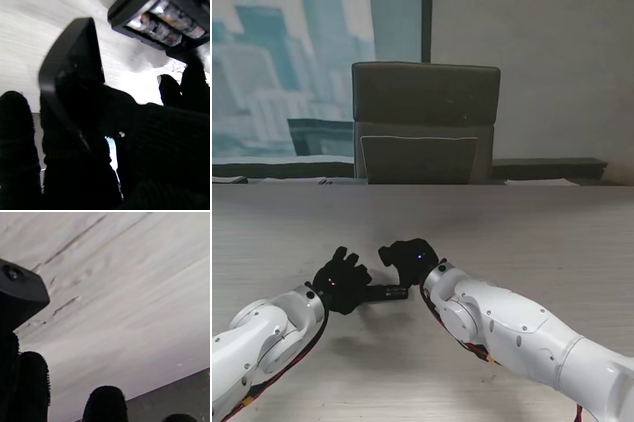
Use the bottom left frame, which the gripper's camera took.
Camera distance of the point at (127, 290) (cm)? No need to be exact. 15
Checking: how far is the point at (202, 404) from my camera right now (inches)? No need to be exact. 18
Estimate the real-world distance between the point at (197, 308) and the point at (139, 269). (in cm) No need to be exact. 8
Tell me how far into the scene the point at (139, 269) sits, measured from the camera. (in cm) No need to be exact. 14
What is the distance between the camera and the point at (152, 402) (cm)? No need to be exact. 48
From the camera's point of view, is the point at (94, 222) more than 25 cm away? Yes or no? No.
